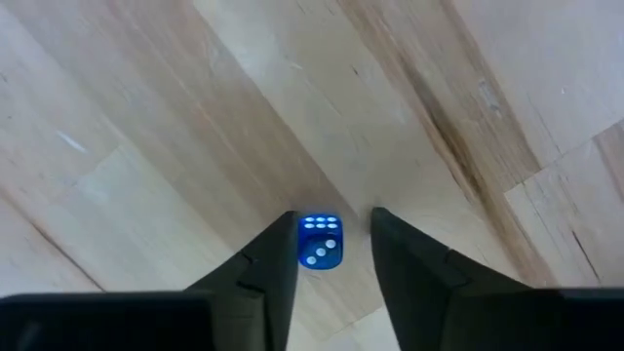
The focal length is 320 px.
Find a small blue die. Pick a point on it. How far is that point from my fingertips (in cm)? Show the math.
Where the fingertips would meet: at (341, 228), depth ≈ 10.9 cm
Small blue die: at (319, 224), depth ≈ 10.5 cm
Ahead = object depth - fingertip depth = 10.5 - 10.9 = -0.4 cm
Right of the fingertips ≈ -0.8 cm
Down from the fingertips ≈ -0.2 cm
Total distance = √(ahead² + right² + down²) = √((-0.4)² + (-0.8)² + (-0.2)²) = 0.9 cm
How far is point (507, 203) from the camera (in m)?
0.105
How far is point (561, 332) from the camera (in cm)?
3.7
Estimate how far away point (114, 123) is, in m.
0.099
